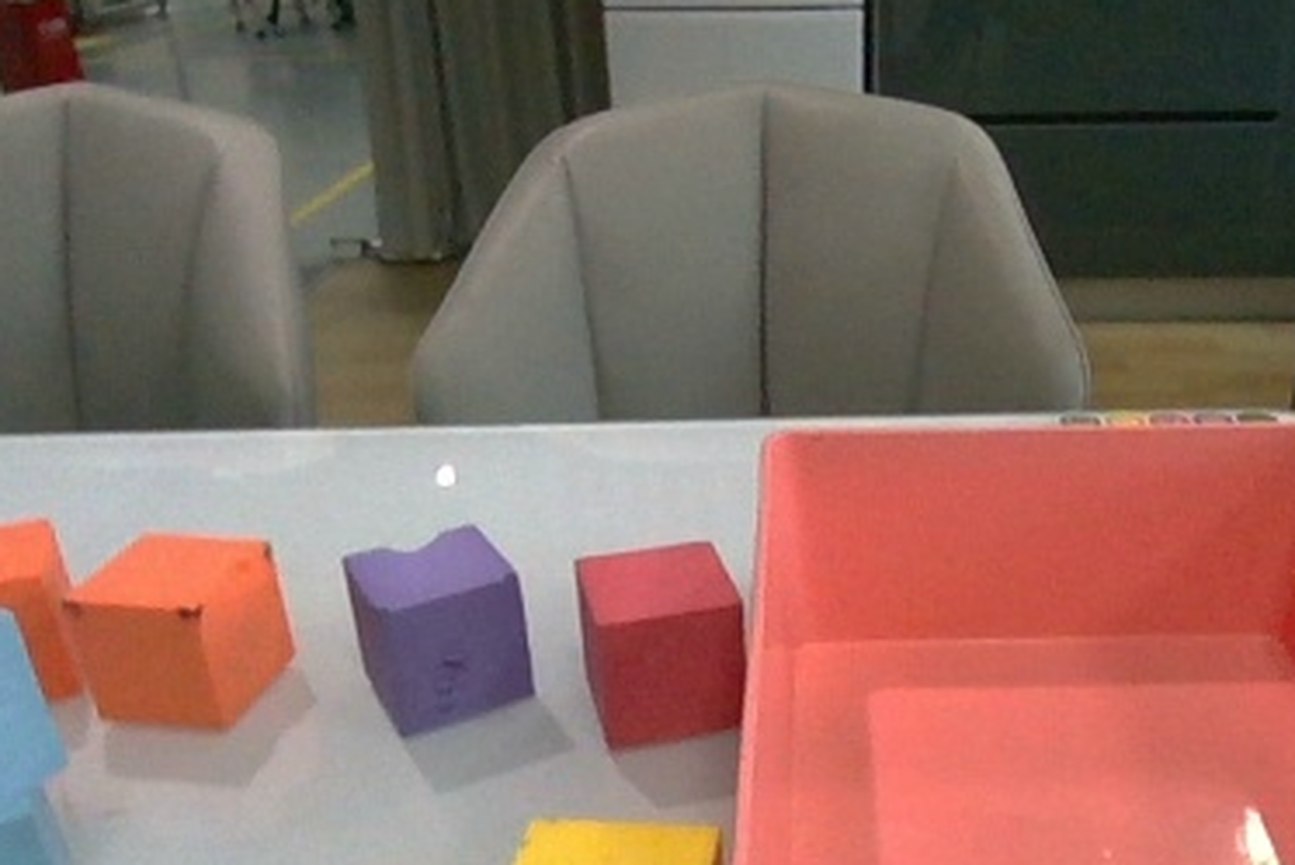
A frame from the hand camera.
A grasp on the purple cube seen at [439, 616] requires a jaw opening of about 6.6 cm.
